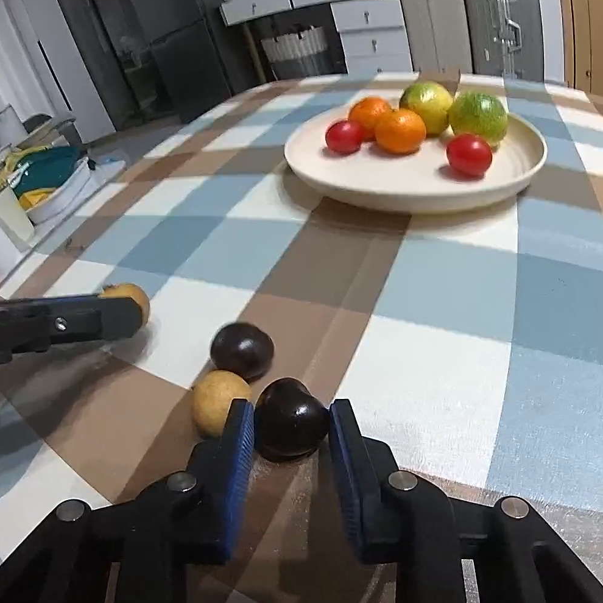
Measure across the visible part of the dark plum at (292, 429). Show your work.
Real size ≈ 2.9 cm
Edge pixels: (291, 377), (293, 461)
Size in the image = √((293 - 291)² + (461 - 377)²) = 84 px
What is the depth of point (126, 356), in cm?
19.4
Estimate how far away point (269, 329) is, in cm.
18.2
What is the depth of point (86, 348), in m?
0.209
